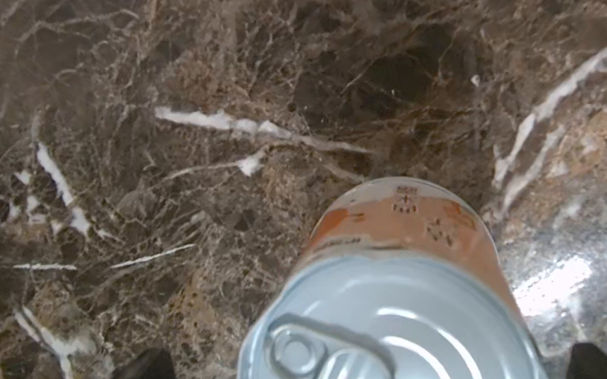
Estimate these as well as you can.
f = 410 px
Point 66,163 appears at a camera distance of 7.3 inches.
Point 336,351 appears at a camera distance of 3.8 inches.
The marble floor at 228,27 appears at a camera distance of 6.0 inches.
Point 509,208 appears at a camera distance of 5.5 inches.
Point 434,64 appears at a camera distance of 5.3 inches.
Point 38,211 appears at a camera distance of 7.7 inches.
